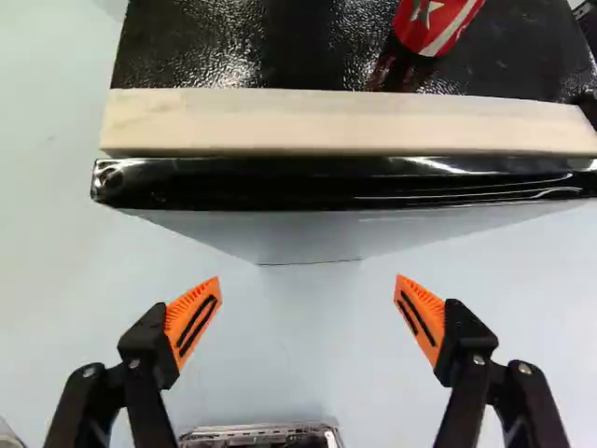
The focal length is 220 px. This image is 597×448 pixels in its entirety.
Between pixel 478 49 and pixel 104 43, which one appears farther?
pixel 104 43

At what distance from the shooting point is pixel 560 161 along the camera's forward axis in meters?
0.191

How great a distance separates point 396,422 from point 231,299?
80.4 cm

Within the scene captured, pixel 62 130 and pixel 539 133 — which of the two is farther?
pixel 62 130

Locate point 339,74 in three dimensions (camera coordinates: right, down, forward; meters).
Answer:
(0.026, -0.130, 0.180)

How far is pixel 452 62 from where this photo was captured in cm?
19.5

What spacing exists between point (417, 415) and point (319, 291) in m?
0.617

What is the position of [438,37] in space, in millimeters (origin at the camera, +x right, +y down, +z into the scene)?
(103, -154, 171)

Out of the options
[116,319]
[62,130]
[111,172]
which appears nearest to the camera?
[111,172]

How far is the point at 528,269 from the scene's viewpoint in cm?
103.7

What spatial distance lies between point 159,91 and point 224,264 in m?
0.815

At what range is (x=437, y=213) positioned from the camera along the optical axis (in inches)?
8.45

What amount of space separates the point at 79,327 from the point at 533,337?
1875 mm

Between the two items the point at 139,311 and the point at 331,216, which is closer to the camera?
the point at 331,216

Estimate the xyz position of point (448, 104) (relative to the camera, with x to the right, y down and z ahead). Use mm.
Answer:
(117, -108, 183)

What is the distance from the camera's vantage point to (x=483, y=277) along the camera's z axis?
1008mm

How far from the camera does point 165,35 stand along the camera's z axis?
0.169 metres

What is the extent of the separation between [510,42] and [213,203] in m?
0.320

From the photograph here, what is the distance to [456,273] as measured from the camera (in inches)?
39.45

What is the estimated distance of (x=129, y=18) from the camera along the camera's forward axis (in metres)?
0.168

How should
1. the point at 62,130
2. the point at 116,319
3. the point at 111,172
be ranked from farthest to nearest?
1. the point at 62,130
2. the point at 116,319
3. the point at 111,172

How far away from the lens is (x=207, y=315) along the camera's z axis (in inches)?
6.41

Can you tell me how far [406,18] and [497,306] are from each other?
1.226m
